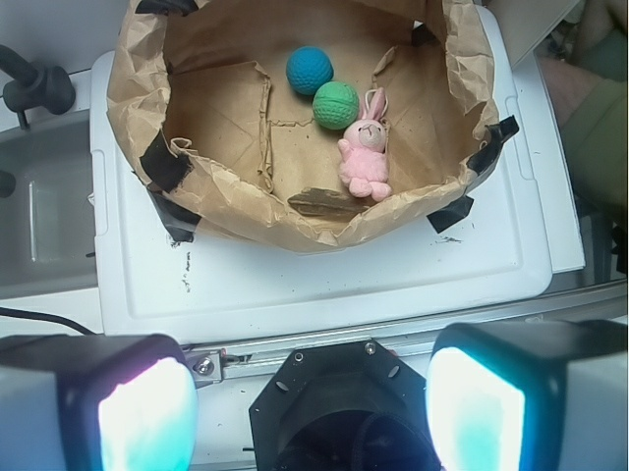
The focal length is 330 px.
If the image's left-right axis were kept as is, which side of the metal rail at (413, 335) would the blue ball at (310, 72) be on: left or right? left
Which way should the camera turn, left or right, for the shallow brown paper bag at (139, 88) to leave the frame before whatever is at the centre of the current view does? right
